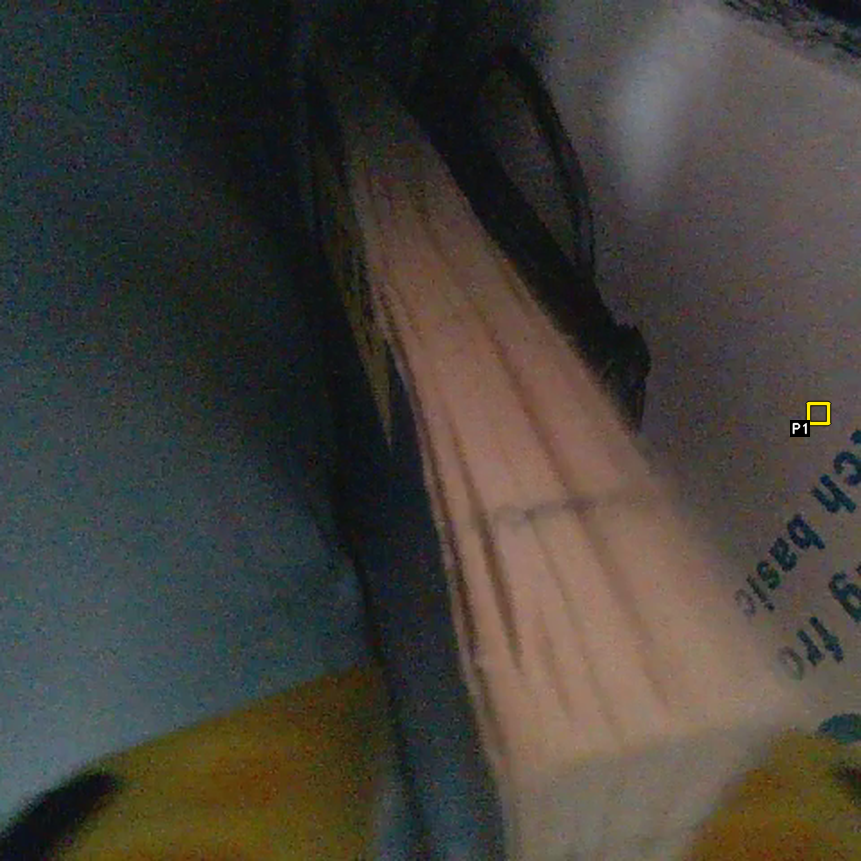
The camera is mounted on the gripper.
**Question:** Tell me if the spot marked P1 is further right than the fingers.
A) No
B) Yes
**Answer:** B

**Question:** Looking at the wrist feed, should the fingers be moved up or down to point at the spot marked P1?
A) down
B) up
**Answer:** B

